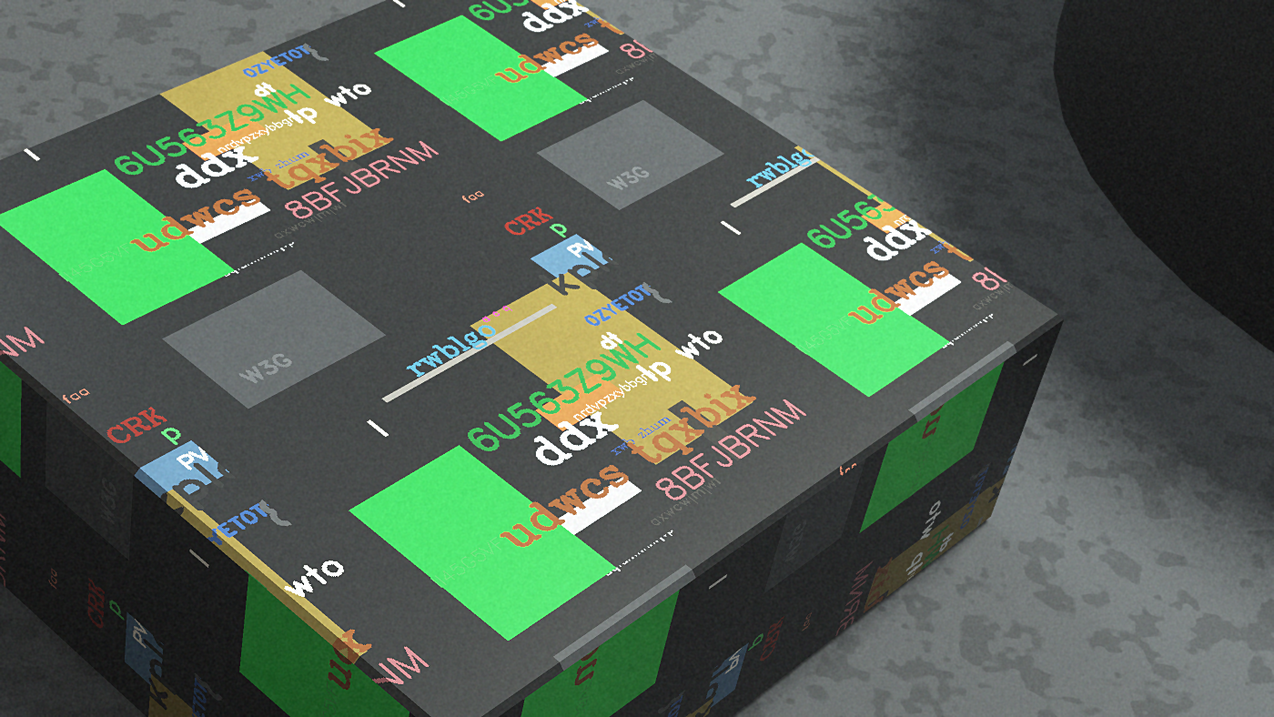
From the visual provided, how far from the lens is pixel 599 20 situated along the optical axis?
0.376 meters

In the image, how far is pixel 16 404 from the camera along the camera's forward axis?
29.8cm

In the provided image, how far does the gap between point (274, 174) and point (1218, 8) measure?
0.162 m

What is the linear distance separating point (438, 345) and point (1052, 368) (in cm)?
12.6

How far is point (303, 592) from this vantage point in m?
0.275

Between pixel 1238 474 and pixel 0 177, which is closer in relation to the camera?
pixel 0 177

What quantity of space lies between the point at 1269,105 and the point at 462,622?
183mm

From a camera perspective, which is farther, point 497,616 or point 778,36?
point 778,36

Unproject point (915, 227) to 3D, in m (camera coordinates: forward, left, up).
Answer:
(0.348, -0.040, 0.019)

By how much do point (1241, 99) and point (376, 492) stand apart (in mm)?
179

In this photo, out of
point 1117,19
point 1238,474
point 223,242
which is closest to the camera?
point 223,242

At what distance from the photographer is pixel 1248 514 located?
1.234 feet

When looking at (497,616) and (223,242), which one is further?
(223,242)

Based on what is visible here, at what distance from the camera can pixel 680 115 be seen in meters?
0.360

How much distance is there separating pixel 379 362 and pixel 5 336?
0.151 ft

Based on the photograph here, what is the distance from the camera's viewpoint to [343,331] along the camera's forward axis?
31.0 centimetres

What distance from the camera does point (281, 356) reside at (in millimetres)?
304

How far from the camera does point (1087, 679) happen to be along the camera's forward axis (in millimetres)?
343

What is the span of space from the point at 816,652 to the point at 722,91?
0.448 feet

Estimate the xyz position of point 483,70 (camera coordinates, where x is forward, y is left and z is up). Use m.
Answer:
(0.360, 0.023, 0.043)

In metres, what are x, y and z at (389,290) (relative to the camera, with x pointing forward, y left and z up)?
(0.317, 0.032, 0.009)

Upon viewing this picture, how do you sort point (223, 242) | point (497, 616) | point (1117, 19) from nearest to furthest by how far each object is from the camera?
point (497, 616) < point (223, 242) < point (1117, 19)

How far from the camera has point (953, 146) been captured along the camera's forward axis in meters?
0.440
